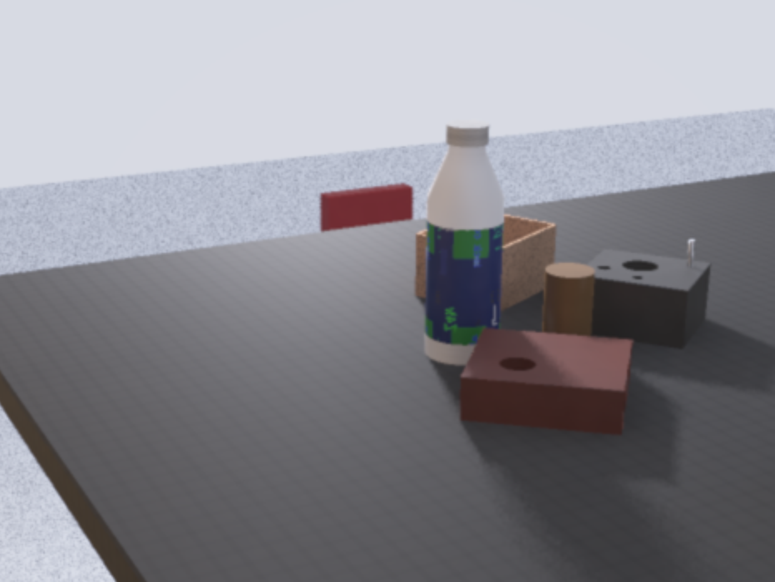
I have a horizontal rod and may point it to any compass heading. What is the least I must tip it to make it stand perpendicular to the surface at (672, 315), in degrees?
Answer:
0°
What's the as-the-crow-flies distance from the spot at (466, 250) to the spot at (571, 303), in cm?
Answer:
9.4 cm
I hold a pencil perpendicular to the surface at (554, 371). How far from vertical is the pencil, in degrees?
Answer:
0°
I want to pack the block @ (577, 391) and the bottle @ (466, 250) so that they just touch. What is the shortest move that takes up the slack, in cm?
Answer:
0.8 cm
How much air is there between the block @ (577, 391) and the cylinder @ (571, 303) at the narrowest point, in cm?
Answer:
4.3 cm
